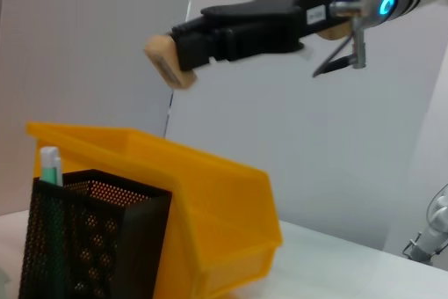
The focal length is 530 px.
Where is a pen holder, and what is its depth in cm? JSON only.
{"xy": [97, 228], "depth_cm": 34.4}
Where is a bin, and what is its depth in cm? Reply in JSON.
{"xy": [222, 237], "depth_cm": 53.1}
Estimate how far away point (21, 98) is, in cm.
57.1
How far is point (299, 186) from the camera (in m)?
0.863
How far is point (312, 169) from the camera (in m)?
0.853
